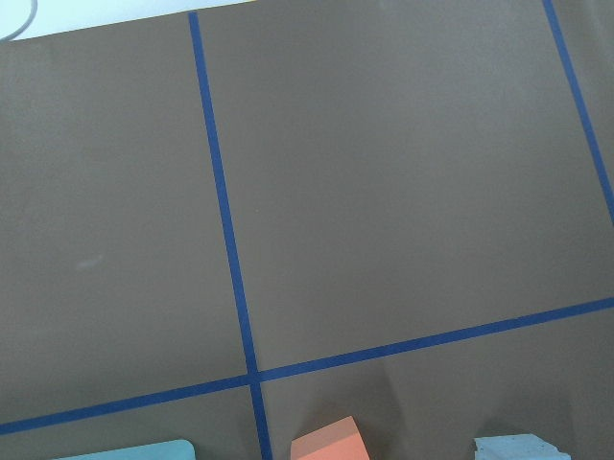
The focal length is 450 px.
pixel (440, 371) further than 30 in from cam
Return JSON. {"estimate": false}
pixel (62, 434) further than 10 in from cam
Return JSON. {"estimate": true}
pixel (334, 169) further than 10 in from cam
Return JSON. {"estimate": true}
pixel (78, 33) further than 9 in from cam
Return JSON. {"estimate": true}
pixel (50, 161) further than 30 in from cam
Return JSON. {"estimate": false}
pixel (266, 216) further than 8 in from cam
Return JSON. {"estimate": true}
